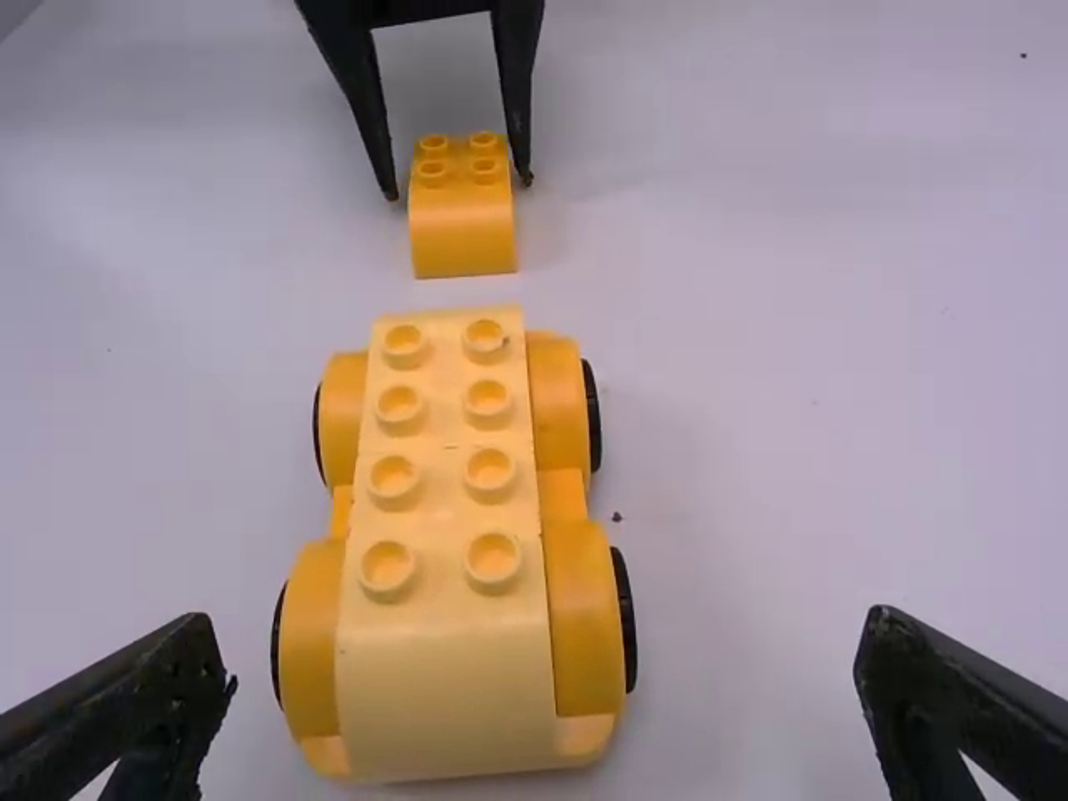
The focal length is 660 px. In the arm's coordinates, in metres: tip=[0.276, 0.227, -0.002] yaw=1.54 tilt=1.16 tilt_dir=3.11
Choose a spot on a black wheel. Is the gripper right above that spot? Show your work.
Black wheel: at (628, 626)
Spot straight below the gripper: (541, 656)
Offset right in the picture ≈ 0.015 m
Offset up in the picture ≈ 0.007 m
Picture right, in the arm's axes = (cos(yaw), sin(yaw)) = (cos(1.54), sin(1.54)) = (0.031, 1.000)
Picture up, in the arm's axes = (-sin(yaw), cos(yaw)) = (-1.000, 0.031)
Move = offset right × picture right + offset up × picture up = 0.015 × (0.031, 1.000) + 0.007 × (-1.000, 0.031) = (-0.007, 0.015) m
Target = tip + move = (0.276, 0.227) + (-0.007, 0.015) = (0.269, 0.242) m
Distance to move = √((-0.007)² + 0.015²) = 0.017 m
Lined up (within 0.02 m)? 0.017 < 0.02, so yes
